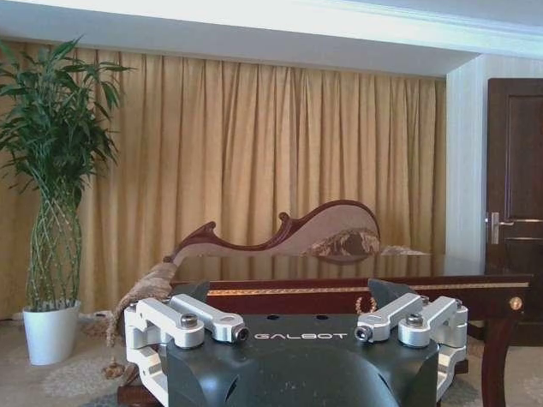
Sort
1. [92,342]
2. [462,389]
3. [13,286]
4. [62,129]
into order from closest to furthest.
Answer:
[462,389]
[62,129]
[92,342]
[13,286]

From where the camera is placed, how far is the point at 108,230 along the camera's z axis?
2893 millimetres

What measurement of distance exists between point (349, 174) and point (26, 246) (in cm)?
295.6

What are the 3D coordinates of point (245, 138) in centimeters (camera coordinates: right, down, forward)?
(-24.1, -60.3, 313.6)

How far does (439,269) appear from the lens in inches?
46.41

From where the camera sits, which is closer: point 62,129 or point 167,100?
point 62,129

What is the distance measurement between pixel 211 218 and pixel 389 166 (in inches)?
72.80

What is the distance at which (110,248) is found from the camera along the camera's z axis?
2.874 metres

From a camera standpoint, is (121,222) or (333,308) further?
(121,222)

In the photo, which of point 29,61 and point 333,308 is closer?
point 333,308

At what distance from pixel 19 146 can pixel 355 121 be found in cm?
276.1

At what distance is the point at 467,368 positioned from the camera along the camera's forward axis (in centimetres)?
190.7

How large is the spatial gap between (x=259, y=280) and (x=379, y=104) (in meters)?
2.930

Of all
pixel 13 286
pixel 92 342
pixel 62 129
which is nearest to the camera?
pixel 62 129

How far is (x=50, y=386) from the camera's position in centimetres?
188.4

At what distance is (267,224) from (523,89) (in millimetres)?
2285

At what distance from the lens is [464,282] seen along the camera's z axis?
109.7 cm

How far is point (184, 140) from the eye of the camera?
304.5 centimetres

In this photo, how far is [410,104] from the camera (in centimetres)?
346.2

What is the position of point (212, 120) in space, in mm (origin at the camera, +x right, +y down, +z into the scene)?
(-530, -753, 3066)

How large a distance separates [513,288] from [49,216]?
8.288 ft

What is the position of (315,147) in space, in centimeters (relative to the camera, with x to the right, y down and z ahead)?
(42.5, -53.6, 325.9)

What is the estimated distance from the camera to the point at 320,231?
262.1cm
